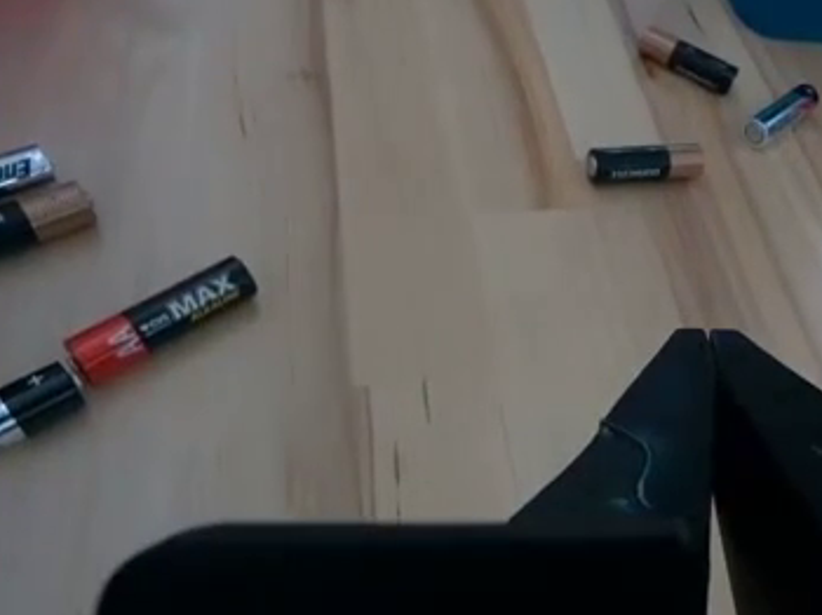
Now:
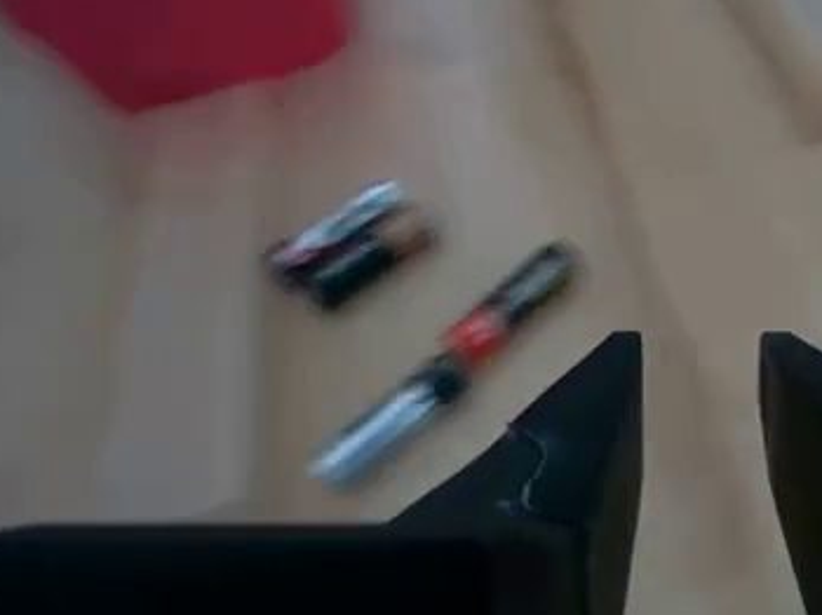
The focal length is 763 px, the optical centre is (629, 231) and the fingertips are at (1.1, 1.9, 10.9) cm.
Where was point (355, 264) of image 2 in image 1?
out of view
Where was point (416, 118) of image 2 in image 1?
[110, 83]
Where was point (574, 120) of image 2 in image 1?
[305, 132]
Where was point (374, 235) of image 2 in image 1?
[14, 206]
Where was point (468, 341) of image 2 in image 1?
[106, 353]
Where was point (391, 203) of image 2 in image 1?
[42, 173]
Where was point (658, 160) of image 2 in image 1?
[380, 194]
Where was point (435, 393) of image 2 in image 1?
[14, 414]
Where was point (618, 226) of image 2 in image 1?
[320, 256]
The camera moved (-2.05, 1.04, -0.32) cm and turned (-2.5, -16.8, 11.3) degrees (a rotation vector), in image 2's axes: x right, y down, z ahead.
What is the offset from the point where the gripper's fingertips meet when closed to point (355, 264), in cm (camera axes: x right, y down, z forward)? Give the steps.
Same point in image 1: out of view, so can't triangulate
Estimated depth ≈ 25.9 cm
Right of the camera = (x - centre x) * depth / focal length = (355 - 629) * 25.9 / 763 = -9.3 cm
Down from the camera = (y - centre y) * depth / focal length = (264 - 231) * 25.9 / 763 = 1.1 cm
Offset = (right, down, depth) - fingertips = (-9.3, 1.1, 25.9) - (1.1, 1.9, 10.9) = (-10.4, -0.8, 15.0) cm
Between the fingers? no
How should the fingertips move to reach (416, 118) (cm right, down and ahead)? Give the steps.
Same point in image 1: (110, 83)
Lens distortion: too large to triangulate
Estimated depth ≈ 31.8 cm
Right of the camera = (x - centre x) * depth / focal length = (416 - 629) * 31.8 / 763 = -8.9 cm
Down from the camera = (y - centre y) * depth / focal length = (118 - 231) * 31.8 / 763 = -4.7 cm
Offset = (right, down, depth) - fingertips = (-8.9, -4.7, 31.8) - (1.1, 1.9, 10.9) = (-10.0, -6.6, 20.9) cm
Between the fingers? no
